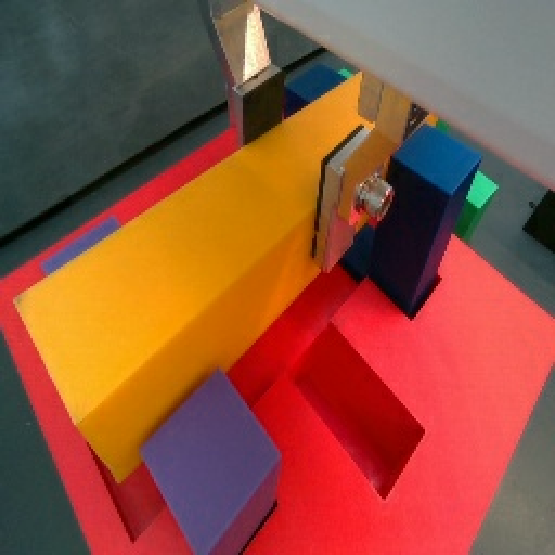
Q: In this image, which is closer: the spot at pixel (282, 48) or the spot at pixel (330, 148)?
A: The spot at pixel (330, 148).
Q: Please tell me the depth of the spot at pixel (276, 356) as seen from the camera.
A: ~0.186 meters.
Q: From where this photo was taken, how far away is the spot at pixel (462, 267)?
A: ~0.206 meters.
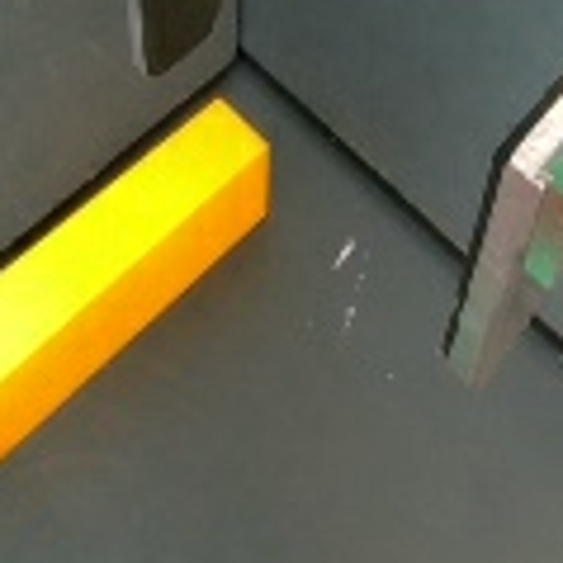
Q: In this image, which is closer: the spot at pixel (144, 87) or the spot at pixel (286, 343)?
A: The spot at pixel (286, 343).
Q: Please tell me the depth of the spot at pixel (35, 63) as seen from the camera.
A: ~0.353 meters.
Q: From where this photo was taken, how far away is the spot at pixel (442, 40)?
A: ~0.344 meters.
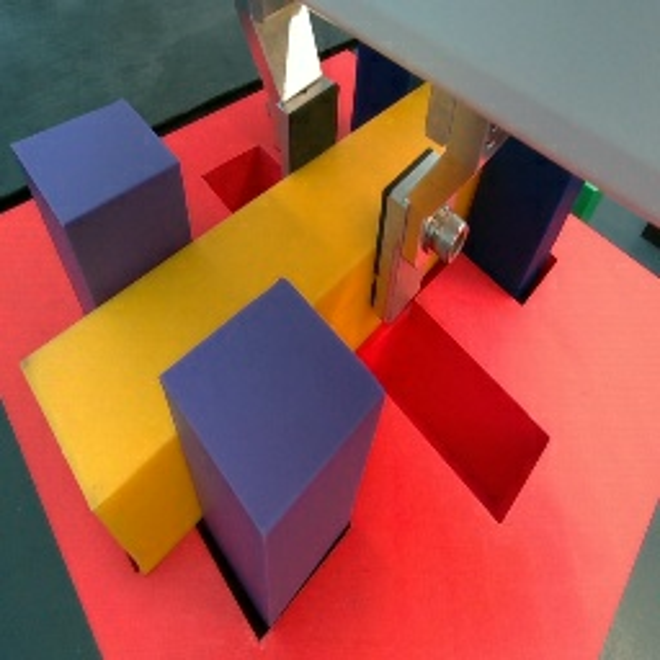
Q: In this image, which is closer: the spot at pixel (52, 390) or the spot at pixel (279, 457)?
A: The spot at pixel (279, 457).
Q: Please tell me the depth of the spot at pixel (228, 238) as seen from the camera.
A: ~0.120 meters.
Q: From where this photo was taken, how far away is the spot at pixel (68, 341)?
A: ~0.099 meters.
